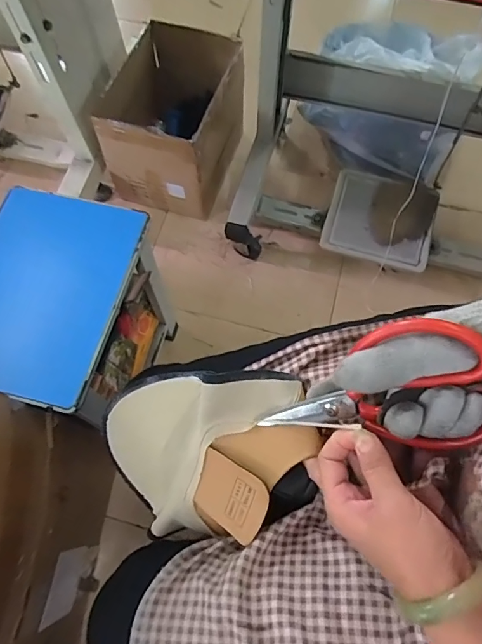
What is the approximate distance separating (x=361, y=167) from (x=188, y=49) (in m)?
0.549

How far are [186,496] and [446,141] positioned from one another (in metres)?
1.079

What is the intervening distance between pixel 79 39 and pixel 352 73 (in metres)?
0.606

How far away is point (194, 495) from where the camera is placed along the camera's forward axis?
41.3 cm

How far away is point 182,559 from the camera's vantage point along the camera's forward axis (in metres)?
0.400

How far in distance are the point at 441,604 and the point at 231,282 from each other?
3.078 ft

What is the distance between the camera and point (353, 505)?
30.7 centimetres

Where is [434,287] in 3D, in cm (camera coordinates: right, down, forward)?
(49.4, -8.8, 114.0)

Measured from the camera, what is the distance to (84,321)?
75.3 cm

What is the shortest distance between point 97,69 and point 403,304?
93.1 centimetres

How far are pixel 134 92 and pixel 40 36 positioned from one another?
474 mm

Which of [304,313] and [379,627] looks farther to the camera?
[304,313]

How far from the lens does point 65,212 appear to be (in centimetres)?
72.8

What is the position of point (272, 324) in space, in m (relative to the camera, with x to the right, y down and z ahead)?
(0.079, 0.006, 1.127)

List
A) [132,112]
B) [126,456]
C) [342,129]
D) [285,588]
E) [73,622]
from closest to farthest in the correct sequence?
[285,588], [126,456], [73,622], [342,129], [132,112]

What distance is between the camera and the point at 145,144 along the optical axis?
101.0 centimetres

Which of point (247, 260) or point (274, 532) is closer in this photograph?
point (274, 532)

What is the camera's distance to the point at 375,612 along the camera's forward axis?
1.081ft

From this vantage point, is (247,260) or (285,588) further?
(247,260)

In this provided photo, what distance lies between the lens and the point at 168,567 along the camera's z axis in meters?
0.394

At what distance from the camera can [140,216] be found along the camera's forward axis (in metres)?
0.711

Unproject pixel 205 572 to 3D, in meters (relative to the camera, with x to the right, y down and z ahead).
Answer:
(-0.031, 0.214, 0.381)

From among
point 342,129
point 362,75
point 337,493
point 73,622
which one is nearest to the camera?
point 337,493
